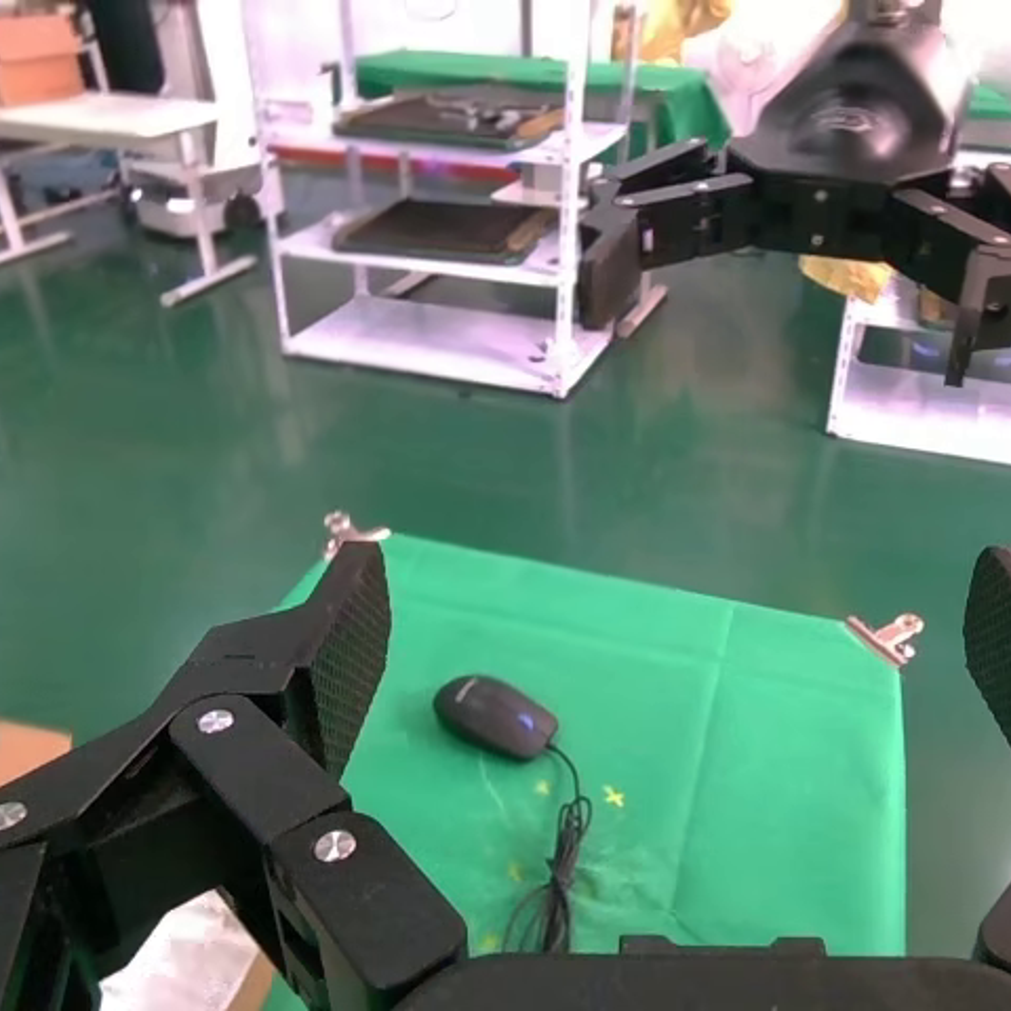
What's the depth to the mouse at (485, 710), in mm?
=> 700 millimeters
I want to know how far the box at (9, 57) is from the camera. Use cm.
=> 272.8 centimeters
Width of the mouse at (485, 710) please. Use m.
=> 0.052 meters
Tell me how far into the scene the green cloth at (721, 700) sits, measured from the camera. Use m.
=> 0.761 meters
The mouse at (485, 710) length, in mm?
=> 93 millimeters
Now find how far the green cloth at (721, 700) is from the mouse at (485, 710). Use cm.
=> 19.6 centimeters
